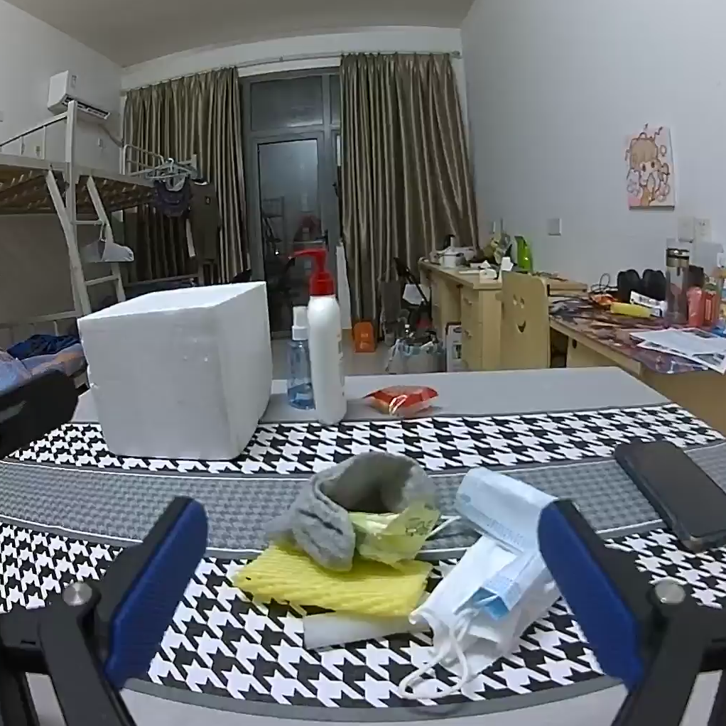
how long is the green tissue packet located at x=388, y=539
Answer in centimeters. I make the green tissue packet located at x=388, y=539 about 4.5 cm.
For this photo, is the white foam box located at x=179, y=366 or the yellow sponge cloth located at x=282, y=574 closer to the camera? Should be the yellow sponge cloth.
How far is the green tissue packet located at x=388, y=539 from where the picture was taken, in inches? It's roughly 9.6 in from the lens.
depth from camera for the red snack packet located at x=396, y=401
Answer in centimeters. Estimated at 51.6 cm.
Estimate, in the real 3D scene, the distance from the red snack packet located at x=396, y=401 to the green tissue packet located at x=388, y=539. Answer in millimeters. Roughly 280 mm.
